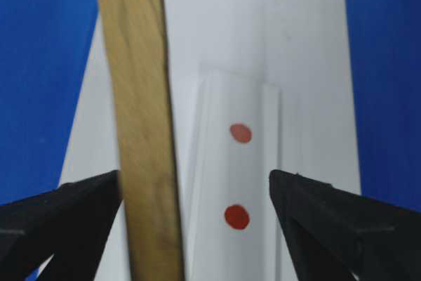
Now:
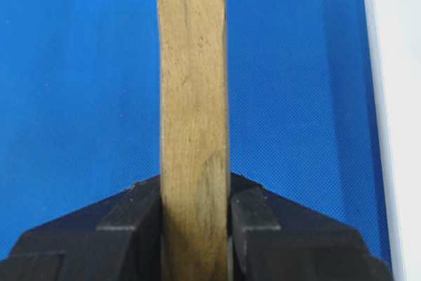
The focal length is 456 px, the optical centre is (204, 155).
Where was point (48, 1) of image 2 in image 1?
out of view
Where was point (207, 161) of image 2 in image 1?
moved
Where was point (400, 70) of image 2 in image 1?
[102, 107]
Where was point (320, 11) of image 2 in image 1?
[52, 42]
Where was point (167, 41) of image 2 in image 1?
moved
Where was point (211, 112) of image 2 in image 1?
moved
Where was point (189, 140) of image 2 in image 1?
moved
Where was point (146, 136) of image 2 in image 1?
out of view
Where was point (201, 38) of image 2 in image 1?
moved
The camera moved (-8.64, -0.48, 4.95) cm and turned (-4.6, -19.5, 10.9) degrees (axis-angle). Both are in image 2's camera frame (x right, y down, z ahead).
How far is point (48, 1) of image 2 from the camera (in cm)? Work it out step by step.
Match in image 1: out of view, so can't triangulate
Depth ≈ 30.7 cm
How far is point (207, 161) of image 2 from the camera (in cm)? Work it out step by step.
Match in image 1: it moved, so can't triangulate
Depth ≈ 11.2 cm
